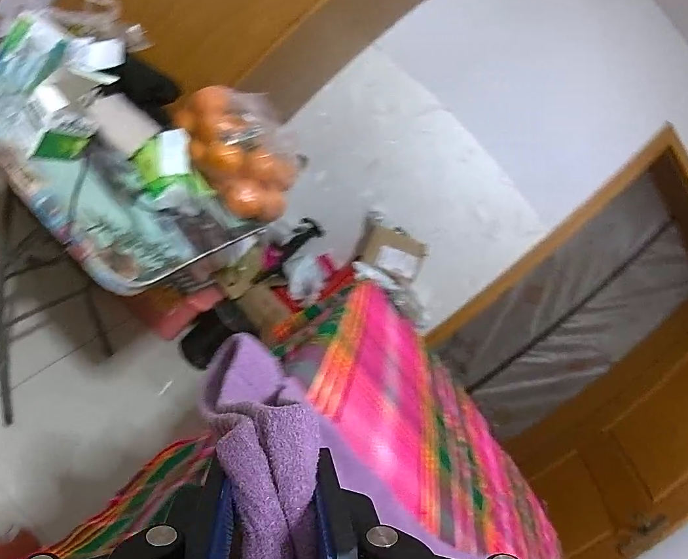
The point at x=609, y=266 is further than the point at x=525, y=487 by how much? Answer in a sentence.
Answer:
From the camera, the point at x=609, y=266 is more distant than the point at x=525, y=487 by 97.5 centimeters.
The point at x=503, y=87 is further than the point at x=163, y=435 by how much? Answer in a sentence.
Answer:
From the camera, the point at x=503, y=87 is more distant than the point at x=163, y=435 by 43.9 centimeters.
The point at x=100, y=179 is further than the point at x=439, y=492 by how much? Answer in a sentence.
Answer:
From the camera, the point at x=100, y=179 is more distant than the point at x=439, y=492 by 14.9 centimeters.
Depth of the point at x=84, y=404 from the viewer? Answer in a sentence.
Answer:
The range from the camera to the point at x=84, y=404 is 81.7 centimeters.
